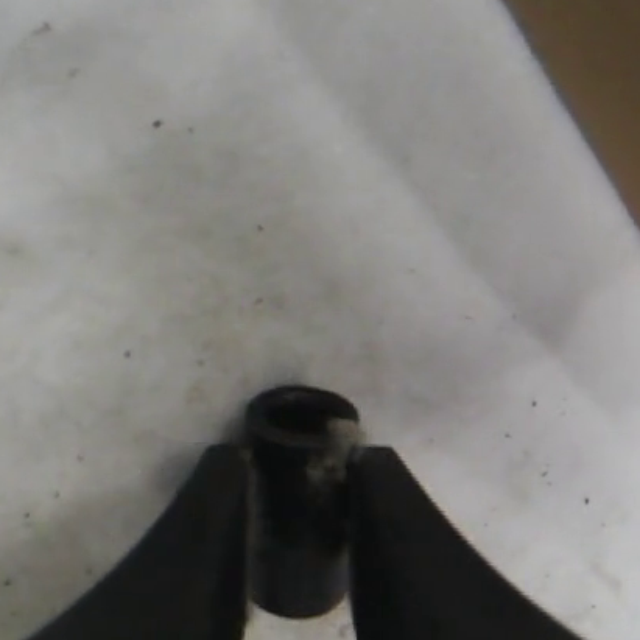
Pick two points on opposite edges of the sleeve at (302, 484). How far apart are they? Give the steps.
True size: about 3.5 cm
Opposite edges: (302, 385), (302, 617)
Apparent size = 617 - 385 = 232 px
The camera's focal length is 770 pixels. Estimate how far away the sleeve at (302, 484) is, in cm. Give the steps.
Depth = focal length * true size / apparent size = 770 * 3.5 / 232 = 11.6 cm
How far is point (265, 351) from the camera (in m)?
0.12
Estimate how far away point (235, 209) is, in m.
0.11
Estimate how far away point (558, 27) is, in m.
0.11
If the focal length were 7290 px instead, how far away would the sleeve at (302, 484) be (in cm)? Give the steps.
Depth = focal length * true size / apparent size = 7290 * 3.5 / 232 = 110.0 cm
